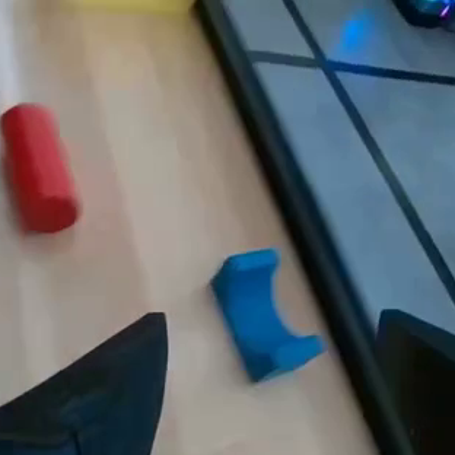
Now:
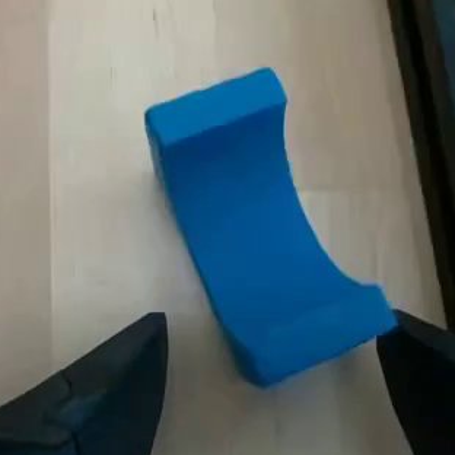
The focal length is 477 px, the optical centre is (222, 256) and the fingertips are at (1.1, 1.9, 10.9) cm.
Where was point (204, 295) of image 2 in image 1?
[233, 343]
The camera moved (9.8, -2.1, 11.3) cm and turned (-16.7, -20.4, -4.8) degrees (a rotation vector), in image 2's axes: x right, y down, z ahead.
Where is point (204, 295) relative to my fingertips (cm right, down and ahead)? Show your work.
Match in image 1: (233, 343)
Lens distortion: small
Corrected for the turn = (233, 343) rotated by (16.7, 20.4, 4.8) degrees = (410, 211)
Disparity in x = 410 - 204 = 206 px
Pixels from centre = 410 - 222 = 188 px
Depth = (focal length · move right - pixels from centre · move ahead) / disparity = (477 · 9.8 - 188 · 11.3) / 206 = (4674.6 - 2124.4) / 206 = 2550.2 / 206 = 12.4 cm
Right of the camera = (x - centre x) · depth / focal length = (204 - 222) · 12.4 / 477 = -0.5 cm
Down from the camera = (y - centre y) · depth / focal length = (295 - 256) · 12.4 / 477 = 1.0 cm
Offset = (right, down, depth) - fingertips = (-0.5, 1.0, 12.4) - (1.1, 1.9, 10.9) = (-1.6, -0.9, 1.5) cm
Between the fingers? no
